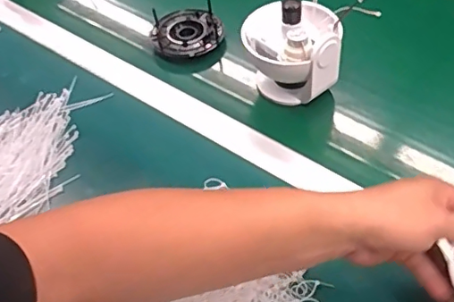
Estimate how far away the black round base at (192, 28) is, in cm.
73.7
